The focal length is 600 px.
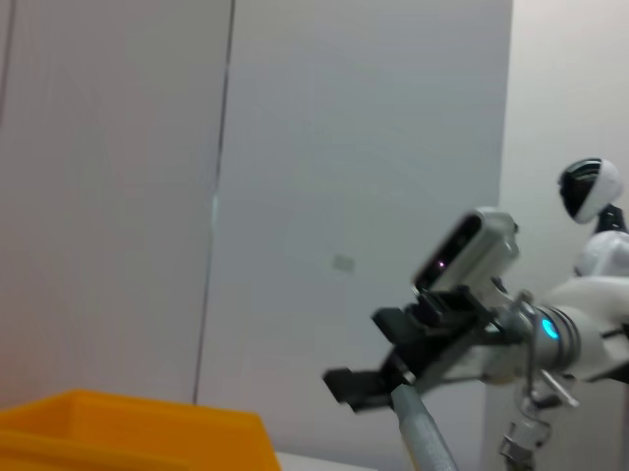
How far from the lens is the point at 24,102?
1.686 feet

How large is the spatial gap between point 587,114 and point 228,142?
196.3 centimetres

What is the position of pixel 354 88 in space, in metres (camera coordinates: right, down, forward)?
(0.065, -0.212, 0.846)

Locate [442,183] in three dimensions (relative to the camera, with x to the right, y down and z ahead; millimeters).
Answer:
(185, -76, 821)

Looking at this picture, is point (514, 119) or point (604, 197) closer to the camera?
point (604, 197)

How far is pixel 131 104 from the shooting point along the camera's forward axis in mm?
661

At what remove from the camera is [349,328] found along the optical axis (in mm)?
833

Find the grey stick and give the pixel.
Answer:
(425,442)

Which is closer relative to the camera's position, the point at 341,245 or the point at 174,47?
the point at 174,47

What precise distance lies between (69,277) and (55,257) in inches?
1.14

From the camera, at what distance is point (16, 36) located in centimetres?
49.9

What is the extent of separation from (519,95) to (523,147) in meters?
0.21

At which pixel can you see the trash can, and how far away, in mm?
[128,432], 537 mm

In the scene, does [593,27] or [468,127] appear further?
[593,27]

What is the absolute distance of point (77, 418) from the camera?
21.52 inches

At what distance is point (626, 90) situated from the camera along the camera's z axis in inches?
92.78

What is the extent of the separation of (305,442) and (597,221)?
162.4 cm

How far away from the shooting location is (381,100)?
0.84m

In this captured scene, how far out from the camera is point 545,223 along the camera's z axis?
7.805 ft
